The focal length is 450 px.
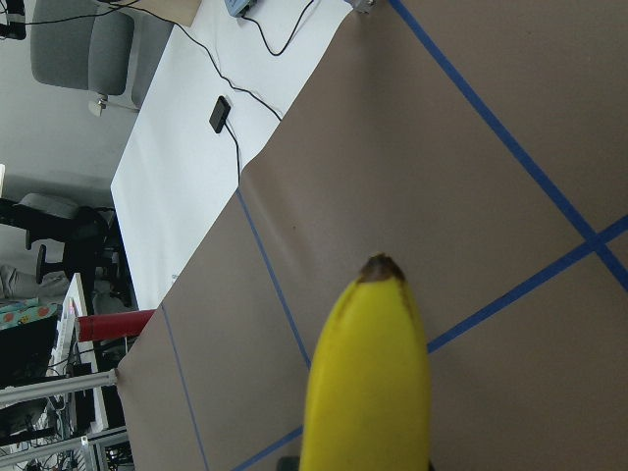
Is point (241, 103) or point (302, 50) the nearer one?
point (302, 50)

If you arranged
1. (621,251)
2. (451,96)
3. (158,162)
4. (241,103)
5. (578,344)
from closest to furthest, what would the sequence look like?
(621,251) < (578,344) < (451,96) < (241,103) < (158,162)

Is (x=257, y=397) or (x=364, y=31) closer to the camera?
(x=364, y=31)

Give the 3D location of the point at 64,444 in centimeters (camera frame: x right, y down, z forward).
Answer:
(-94.9, 80.2, 171.0)

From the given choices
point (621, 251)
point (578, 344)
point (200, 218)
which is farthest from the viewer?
point (200, 218)

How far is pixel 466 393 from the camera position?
0.460 meters

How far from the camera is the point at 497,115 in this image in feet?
1.437

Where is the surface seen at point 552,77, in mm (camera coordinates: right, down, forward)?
(211, -139, 399)

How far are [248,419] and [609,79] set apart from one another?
68.9 cm

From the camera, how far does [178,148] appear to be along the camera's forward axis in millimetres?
1227

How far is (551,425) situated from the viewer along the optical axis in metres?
0.397

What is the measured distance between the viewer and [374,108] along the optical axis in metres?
0.556

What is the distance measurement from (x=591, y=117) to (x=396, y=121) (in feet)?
0.678

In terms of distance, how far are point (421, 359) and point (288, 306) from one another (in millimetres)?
566

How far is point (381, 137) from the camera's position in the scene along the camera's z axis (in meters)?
0.548

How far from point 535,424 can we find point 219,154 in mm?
852

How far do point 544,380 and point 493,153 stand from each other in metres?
0.215

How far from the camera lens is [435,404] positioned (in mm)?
489

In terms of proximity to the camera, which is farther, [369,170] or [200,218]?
[200,218]

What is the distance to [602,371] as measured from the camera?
1.209ft

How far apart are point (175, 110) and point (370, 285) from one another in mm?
1233

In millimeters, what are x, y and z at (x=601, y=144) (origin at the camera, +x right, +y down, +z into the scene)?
(235, -73, 371)

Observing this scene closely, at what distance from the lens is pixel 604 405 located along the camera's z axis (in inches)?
14.45
